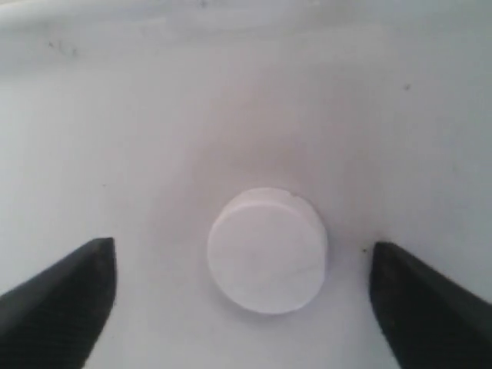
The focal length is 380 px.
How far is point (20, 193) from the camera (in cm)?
14.7
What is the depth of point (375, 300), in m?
0.114
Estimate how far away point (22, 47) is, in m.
0.128
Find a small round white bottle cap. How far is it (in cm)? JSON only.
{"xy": [267, 250], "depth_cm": 12.2}
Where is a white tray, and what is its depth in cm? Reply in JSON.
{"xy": [247, 92], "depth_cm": 11.9}
